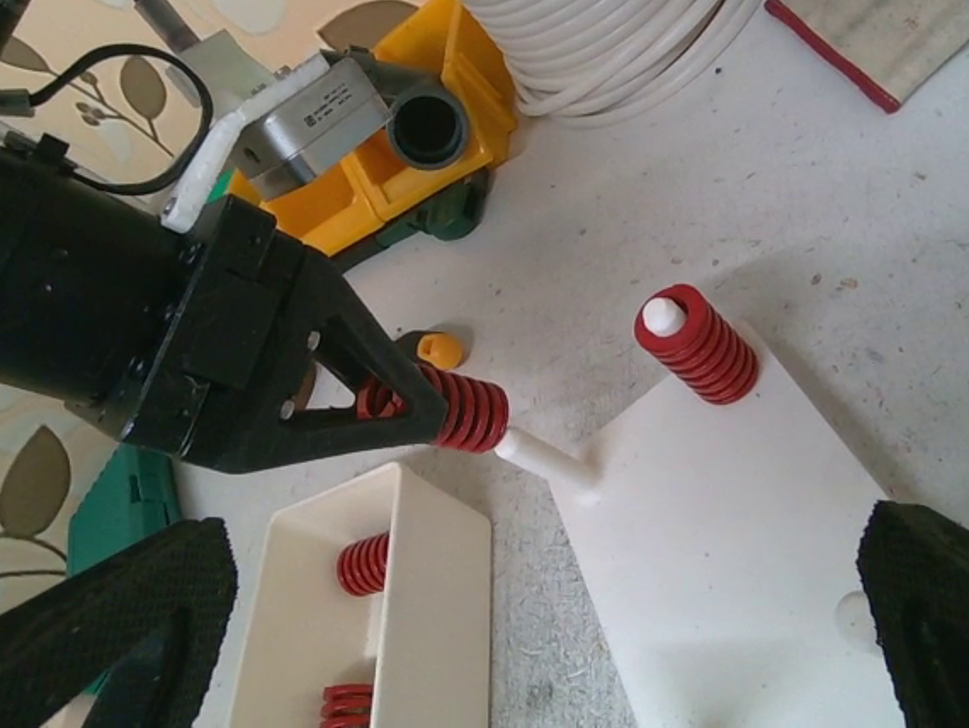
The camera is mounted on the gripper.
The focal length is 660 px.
> Robot, how far up or down in your own frame do you need to shift to line up with the smaller red spring @ (x=364, y=562)?
Options: 8.0 in down | 8.0 in up
8.0 in down
> Ignoring left-right and up-down, how far ahead of the fingers along the approach axis is the smaller red spring @ (x=364, y=562)?
Options: 7.3 in | 14.9 in
7.3 in
> Moving forward 3.2 in along where it's aimed, does the hand stay short of the large red coil spring @ (x=708, y=354)?
Options: No | Yes
Yes
> The smaller red spring @ (x=364, y=562) is on the left or the right of the end effector?
Options: left | right
left
> left or right to line up w/ the large red coil spring @ (x=708, y=354)?
Options: left | right
right
